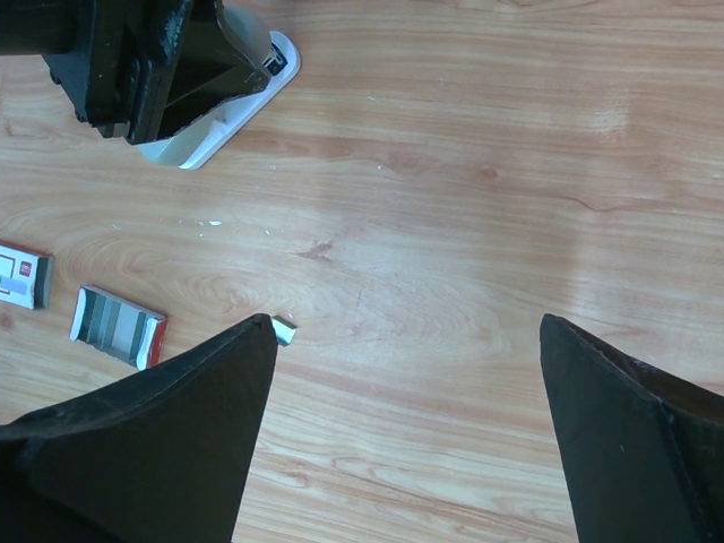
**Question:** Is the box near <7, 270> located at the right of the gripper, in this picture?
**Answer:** No

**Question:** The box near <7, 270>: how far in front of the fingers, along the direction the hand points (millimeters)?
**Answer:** Around 136 millimetres

